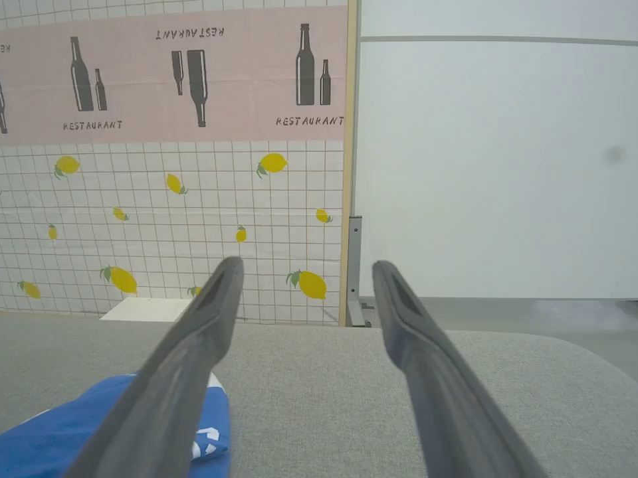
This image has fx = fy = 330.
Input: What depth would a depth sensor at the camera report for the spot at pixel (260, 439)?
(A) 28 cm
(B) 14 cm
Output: A
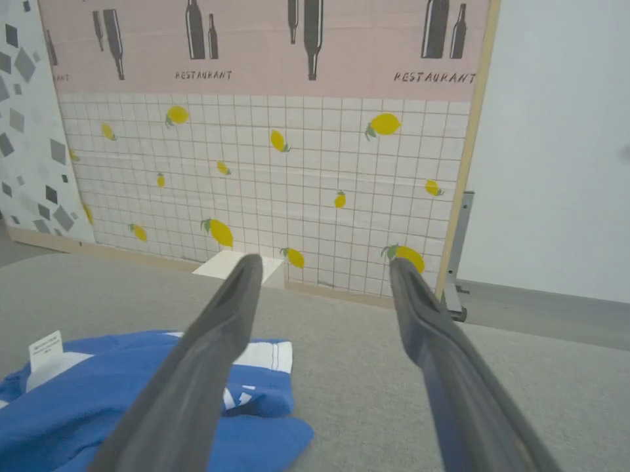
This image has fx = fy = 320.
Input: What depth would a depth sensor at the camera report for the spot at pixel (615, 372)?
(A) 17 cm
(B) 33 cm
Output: B
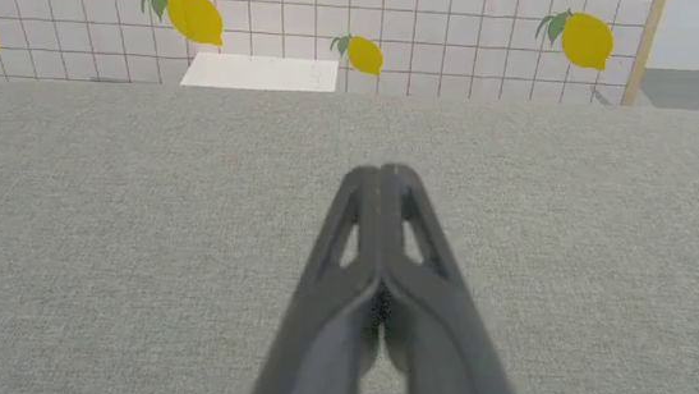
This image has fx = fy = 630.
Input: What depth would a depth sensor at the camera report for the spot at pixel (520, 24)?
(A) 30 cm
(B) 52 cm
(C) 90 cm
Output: C
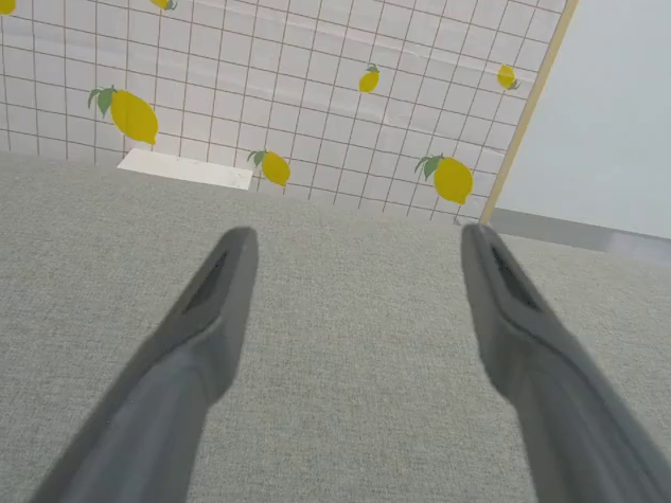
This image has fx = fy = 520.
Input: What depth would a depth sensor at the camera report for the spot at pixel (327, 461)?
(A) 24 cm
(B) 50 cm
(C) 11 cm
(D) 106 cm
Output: A
